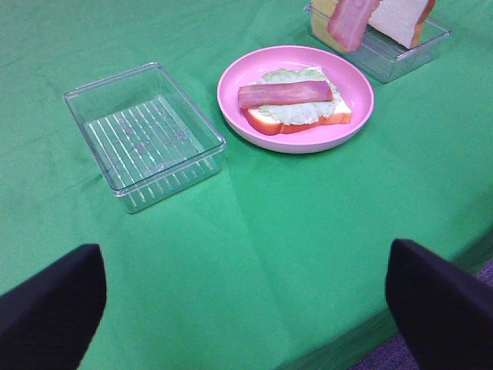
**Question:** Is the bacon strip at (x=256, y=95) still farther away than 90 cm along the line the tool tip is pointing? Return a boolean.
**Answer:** false

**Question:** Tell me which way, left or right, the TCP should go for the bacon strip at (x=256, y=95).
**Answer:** right

